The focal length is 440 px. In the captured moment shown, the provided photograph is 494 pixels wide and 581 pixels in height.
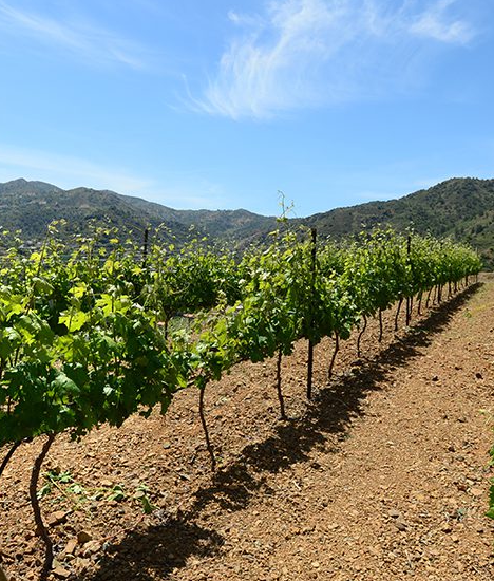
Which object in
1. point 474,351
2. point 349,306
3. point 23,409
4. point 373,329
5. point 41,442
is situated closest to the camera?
point 23,409

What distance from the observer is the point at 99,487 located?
5.11 m

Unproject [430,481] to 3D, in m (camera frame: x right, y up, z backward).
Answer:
(2.22, -2.31, -5.33)

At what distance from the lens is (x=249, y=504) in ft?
16.2

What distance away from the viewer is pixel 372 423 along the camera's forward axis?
7.05 meters

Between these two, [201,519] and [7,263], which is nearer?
[201,519]

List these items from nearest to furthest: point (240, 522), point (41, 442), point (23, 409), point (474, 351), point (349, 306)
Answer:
point (23, 409), point (240, 522), point (41, 442), point (349, 306), point (474, 351)

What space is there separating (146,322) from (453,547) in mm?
3611

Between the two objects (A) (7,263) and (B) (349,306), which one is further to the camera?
(B) (349,306)

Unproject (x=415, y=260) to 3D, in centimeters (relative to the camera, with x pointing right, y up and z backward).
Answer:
(564, 101, -1465)

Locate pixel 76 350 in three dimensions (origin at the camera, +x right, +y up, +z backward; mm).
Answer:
(-1413, -494, -3597)

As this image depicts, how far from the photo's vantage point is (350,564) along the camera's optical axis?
3997 millimetres

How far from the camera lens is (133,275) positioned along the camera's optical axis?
10.9 meters

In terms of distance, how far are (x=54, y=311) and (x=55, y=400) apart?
5050mm

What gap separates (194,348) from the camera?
17.8 ft

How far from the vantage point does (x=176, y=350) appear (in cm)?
498

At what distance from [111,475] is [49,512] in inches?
34.5

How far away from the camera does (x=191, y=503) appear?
4956mm

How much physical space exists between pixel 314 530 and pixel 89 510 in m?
2.40

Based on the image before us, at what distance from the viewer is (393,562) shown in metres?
4.02

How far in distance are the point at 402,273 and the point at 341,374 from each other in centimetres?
478

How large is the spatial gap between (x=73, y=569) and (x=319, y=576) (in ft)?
7.23

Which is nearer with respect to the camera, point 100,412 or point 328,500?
point 100,412
